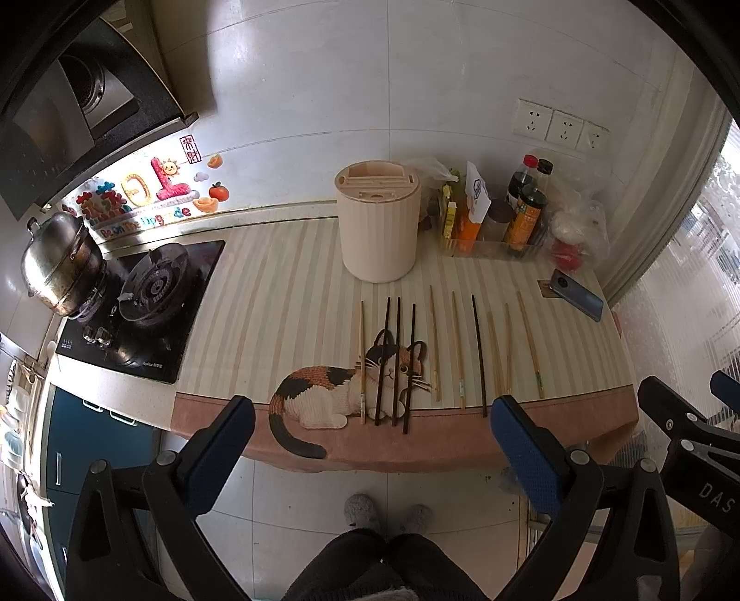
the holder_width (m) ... 0.140
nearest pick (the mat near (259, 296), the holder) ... holder
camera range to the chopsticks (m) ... 0.494
